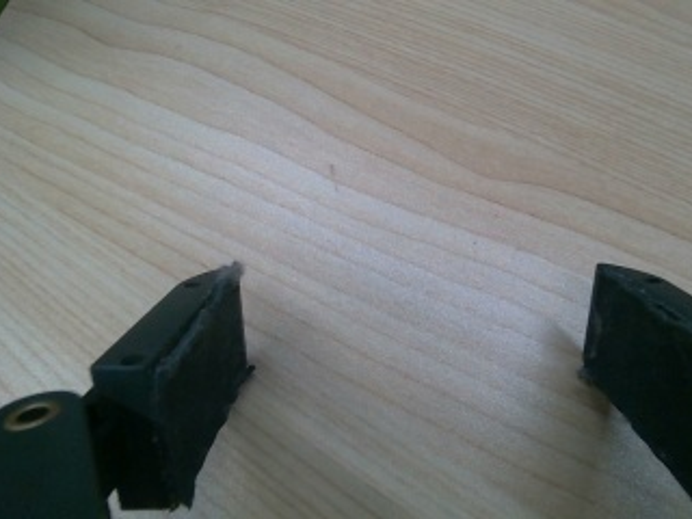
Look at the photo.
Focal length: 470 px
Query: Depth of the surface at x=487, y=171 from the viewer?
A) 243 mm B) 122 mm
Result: B
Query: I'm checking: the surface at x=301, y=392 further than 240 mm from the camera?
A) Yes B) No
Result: B
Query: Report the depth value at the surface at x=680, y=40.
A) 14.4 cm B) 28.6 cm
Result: A
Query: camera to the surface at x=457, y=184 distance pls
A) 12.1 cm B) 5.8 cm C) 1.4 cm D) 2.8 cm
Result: A
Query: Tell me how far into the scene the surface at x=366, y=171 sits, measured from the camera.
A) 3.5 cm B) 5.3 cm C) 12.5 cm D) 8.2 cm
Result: C
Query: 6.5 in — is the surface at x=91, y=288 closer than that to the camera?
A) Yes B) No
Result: A
